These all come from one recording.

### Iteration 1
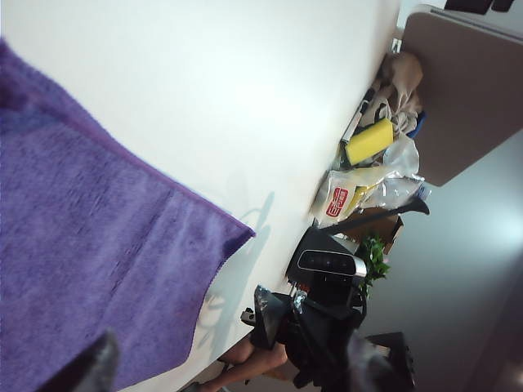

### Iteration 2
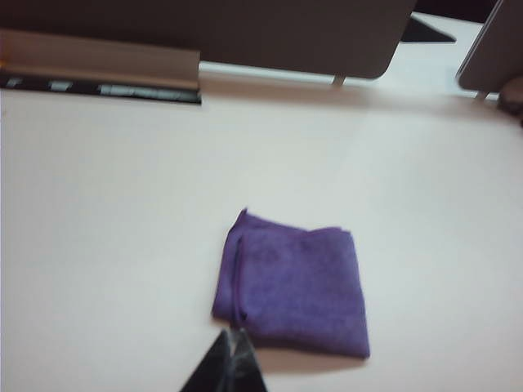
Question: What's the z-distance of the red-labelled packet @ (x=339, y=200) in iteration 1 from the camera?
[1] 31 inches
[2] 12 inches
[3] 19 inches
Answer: [1]

